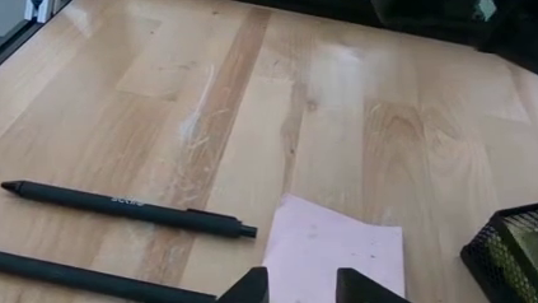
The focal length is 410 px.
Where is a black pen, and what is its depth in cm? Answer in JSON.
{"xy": [192, 219], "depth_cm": 22.8}
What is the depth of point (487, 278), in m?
0.22
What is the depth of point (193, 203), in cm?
24.3
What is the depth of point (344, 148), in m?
0.29
